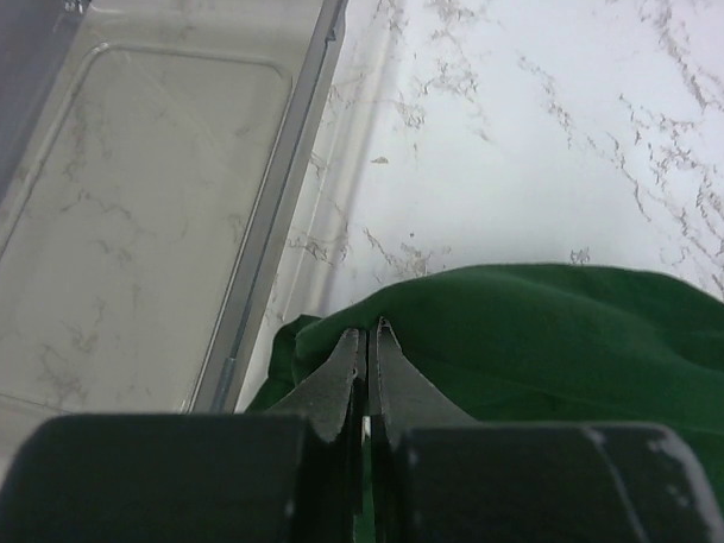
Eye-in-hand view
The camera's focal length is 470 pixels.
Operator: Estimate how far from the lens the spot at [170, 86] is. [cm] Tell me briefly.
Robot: 38.2 cm from the camera.
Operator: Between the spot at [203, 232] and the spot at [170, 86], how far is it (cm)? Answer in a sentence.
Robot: The distance is about 13.7 cm.
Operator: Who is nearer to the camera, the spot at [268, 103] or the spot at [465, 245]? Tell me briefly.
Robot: The spot at [465, 245].
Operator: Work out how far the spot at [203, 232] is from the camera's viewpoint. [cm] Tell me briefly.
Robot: Approximately 33.8 cm.
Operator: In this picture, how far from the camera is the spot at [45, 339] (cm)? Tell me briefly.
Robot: Maybe 33.0 cm.
